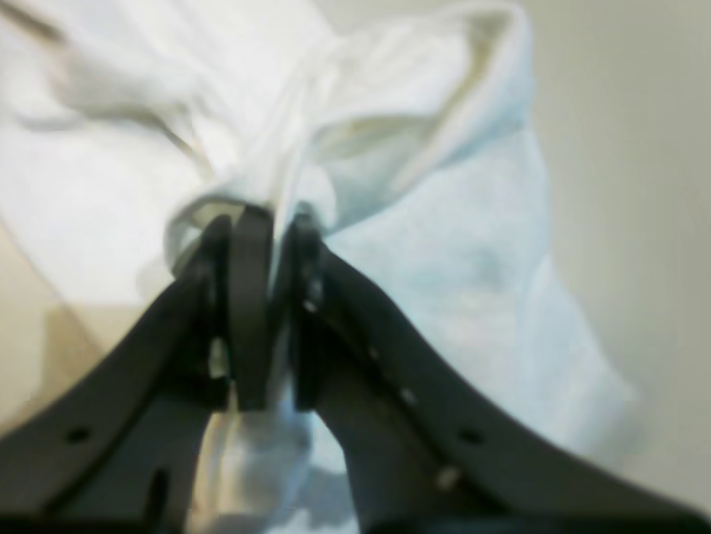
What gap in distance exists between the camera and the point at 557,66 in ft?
0.941

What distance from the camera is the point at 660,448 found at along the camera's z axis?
284 mm

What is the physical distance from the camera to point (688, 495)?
287 millimetres

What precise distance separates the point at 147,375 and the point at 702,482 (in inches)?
13.34

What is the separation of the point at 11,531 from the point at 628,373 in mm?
309

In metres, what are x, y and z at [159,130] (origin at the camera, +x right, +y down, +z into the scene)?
(-0.101, -0.070, 0.229)

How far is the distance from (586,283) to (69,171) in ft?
0.939

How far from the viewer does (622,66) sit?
297 mm

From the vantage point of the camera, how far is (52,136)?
0.216m

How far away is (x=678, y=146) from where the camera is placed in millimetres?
302

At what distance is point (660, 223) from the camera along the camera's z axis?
0.295 meters

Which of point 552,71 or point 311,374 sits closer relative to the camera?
point 311,374

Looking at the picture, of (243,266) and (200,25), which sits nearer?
(243,266)

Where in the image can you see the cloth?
(300, 180)

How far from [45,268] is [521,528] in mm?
239

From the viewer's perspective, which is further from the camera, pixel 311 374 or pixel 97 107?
pixel 97 107

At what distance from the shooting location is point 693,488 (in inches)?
11.34

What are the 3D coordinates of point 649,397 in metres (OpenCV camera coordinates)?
(0.167, 0.075, 0.284)
